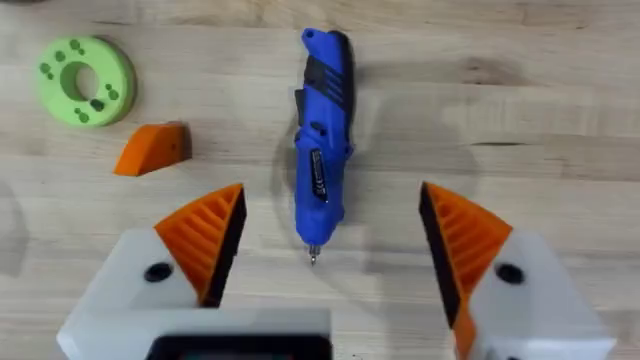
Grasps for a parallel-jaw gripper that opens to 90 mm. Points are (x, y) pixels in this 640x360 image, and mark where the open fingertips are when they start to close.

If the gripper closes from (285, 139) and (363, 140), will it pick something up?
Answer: Yes

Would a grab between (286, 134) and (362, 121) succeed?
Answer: Yes

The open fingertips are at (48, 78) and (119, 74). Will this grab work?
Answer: No

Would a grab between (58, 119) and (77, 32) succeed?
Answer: Yes

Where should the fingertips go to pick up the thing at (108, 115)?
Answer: [[54, 121], [95, 87]]

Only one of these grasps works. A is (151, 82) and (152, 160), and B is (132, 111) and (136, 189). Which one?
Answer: B

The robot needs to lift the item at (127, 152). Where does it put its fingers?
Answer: [[115, 116], [174, 186]]

